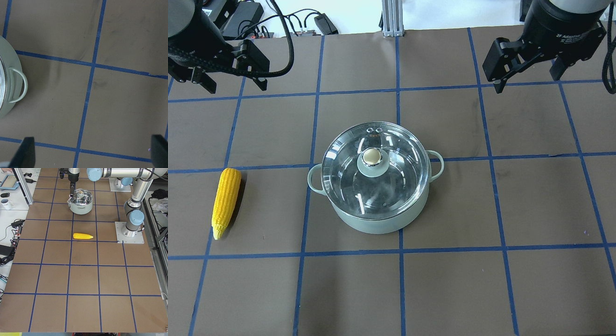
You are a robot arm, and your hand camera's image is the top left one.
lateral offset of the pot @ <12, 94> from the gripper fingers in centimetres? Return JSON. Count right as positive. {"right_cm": -14.8}
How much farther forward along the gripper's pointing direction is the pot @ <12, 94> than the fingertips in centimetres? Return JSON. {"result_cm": 23.7}
